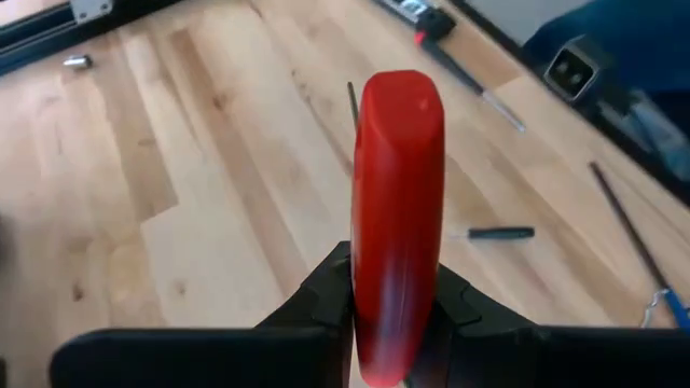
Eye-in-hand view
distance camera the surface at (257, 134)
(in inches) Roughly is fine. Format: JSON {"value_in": 15}
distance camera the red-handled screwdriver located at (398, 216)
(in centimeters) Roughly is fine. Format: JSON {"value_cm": 5}
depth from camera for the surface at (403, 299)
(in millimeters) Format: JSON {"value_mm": 60}
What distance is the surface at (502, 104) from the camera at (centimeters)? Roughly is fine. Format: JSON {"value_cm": 38}
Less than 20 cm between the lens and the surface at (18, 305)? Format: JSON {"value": false}
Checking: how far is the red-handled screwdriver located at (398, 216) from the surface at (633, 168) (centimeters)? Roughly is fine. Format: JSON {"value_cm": 38}
